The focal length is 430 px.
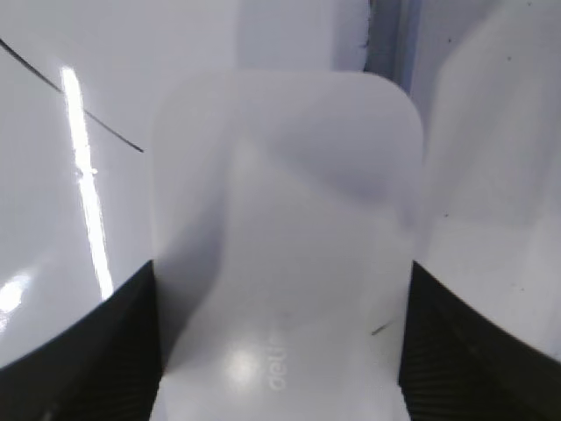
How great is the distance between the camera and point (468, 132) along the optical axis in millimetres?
169

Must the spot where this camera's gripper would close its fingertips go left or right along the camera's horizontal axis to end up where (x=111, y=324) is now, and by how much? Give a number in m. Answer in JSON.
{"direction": "left", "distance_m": 0.032}

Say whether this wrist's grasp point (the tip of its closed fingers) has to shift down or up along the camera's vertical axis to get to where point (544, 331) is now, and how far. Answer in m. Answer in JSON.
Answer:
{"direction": "down", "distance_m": 0.037}

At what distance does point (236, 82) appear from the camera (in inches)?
3.61

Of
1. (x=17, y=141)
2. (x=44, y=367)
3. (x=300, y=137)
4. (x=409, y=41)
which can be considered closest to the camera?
(x=44, y=367)

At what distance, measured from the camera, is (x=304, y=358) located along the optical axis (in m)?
0.109

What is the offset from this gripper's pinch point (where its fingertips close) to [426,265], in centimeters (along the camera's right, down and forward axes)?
(6.6, 0.6, 7.3)

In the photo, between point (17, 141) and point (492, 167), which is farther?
point (17, 141)

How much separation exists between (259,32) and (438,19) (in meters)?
0.065

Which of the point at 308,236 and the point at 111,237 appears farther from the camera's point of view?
the point at 111,237

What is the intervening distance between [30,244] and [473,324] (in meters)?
0.212

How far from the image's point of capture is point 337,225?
9.7cm

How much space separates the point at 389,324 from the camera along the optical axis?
105 millimetres

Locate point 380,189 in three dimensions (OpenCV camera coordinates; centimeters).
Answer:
(2.2, -0.1, 9.5)

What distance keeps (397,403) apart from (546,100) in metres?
0.122

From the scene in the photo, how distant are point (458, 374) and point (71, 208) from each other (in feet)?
0.611

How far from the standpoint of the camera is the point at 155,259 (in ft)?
0.339

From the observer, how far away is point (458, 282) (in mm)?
196

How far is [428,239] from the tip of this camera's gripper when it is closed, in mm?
95

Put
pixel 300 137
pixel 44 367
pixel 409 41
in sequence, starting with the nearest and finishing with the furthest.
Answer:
pixel 44 367
pixel 300 137
pixel 409 41

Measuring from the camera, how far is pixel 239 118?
0.303 ft

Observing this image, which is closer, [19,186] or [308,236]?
[308,236]

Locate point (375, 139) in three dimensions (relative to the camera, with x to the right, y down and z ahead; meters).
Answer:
(0.020, -0.012, 0.092)

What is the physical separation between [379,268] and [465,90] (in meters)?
0.097

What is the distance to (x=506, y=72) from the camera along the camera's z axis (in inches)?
6.27

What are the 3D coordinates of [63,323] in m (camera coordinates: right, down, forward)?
(-0.118, 0.070, 0.235)

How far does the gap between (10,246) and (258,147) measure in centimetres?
18.8
